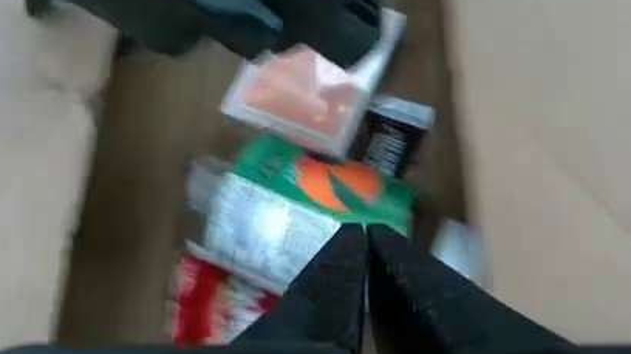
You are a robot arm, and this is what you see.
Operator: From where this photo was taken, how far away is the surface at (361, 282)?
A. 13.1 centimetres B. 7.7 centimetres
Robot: B. 7.7 centimetres
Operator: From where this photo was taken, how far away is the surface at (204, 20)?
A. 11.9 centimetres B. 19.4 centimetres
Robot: A. 11.9 centimetres
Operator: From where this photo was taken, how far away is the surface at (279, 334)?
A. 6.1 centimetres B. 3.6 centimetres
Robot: A. 6.1 centimetres
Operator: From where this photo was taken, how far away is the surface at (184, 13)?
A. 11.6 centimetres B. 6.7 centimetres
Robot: A. 11.6 centimetres
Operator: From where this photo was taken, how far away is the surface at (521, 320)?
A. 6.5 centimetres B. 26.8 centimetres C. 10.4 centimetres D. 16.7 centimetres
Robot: A. 6.5 centimetres
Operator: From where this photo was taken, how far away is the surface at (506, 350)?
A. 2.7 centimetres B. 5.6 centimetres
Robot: B. 5.6 centimetres
